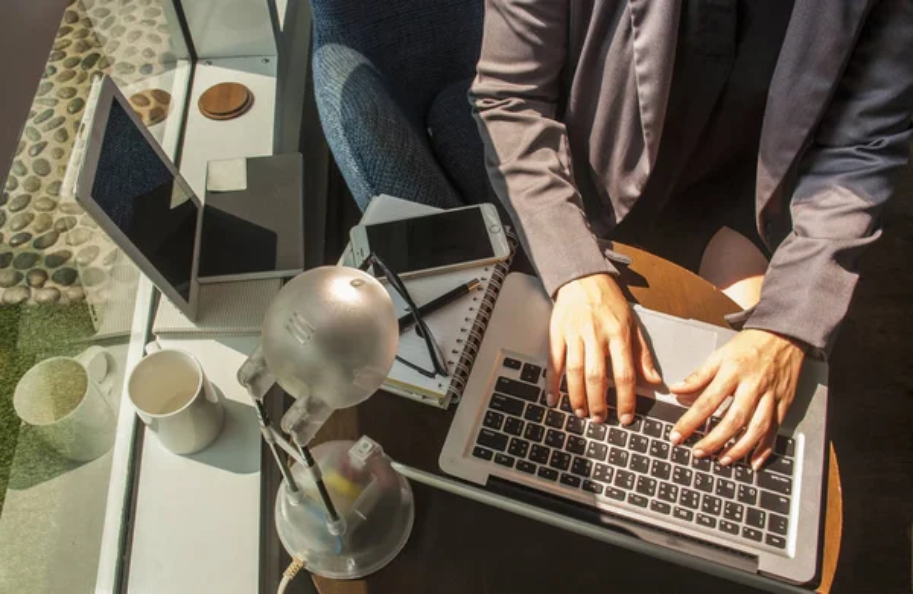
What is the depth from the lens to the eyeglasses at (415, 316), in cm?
90.8
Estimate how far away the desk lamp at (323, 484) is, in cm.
54.2
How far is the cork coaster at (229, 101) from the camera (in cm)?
139.4
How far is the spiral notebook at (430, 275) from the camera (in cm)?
92.6
